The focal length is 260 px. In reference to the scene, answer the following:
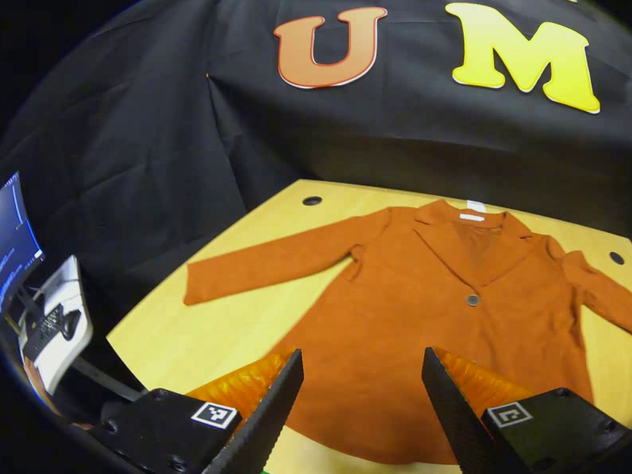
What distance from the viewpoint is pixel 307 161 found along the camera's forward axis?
74.9 cm

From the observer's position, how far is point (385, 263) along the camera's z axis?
42.3cm

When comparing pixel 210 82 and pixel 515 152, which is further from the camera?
pixel 210 82

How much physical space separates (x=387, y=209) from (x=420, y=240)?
0.132 m

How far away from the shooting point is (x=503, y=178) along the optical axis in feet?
1.477

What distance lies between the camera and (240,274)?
1.512 feet

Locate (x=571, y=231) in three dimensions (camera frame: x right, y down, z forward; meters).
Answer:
(0.609, -0.030, 0.382)

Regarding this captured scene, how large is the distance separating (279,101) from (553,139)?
69.1 cm

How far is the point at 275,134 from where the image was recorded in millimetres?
732

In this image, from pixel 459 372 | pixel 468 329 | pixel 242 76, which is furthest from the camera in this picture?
pixel 242 76

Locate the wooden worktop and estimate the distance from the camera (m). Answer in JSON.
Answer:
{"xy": [194, 341], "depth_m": 0.339}

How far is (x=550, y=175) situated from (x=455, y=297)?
41.5 cm

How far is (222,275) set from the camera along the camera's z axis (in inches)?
18.31

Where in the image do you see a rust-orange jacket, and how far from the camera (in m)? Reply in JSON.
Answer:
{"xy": [417, 341], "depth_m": 0.284}

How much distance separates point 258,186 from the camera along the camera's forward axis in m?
0.889

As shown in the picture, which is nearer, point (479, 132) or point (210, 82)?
point (479, 132)

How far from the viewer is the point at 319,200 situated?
68.4cm

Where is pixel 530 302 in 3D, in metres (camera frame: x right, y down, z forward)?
(0.316, 0.109, 0.267)

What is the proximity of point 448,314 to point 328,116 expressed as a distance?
0.576 m
